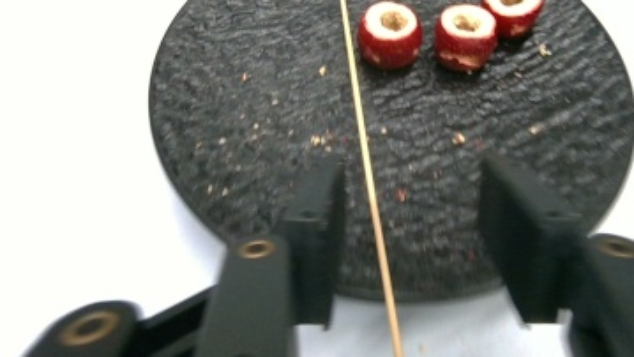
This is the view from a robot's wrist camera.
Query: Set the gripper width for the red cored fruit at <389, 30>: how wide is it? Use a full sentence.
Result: A grasp on the red cored fruit at <389, 30> requires a jaw opening of about 2.9 centimeters.
